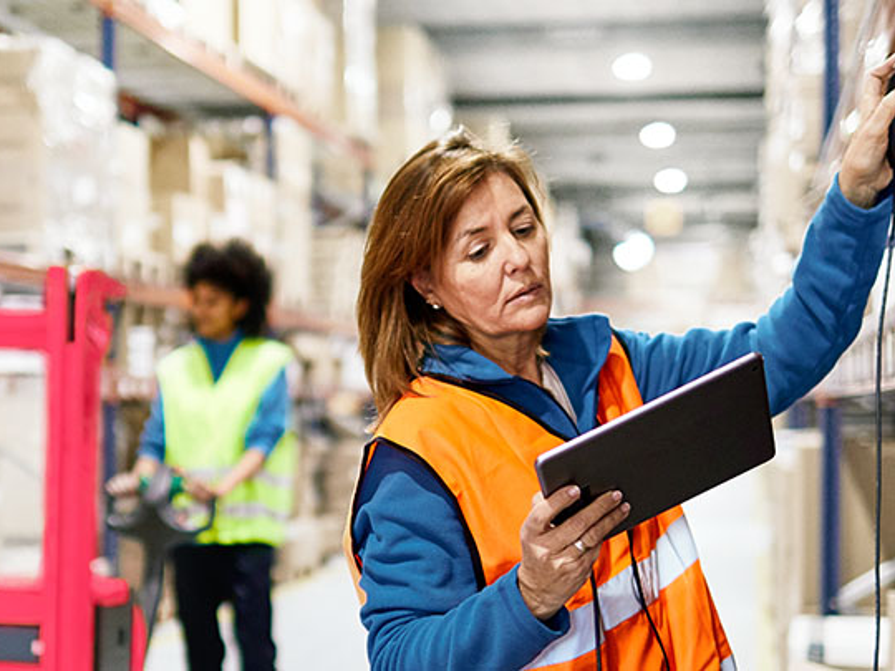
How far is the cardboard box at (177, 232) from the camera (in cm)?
537.9
